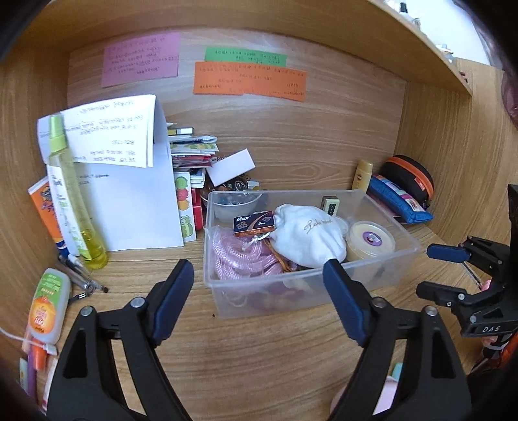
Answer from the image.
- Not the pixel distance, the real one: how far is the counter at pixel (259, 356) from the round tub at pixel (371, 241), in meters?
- 0.179m
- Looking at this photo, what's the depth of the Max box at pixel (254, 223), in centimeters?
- 22.1cm
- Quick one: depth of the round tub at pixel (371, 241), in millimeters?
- 212mm
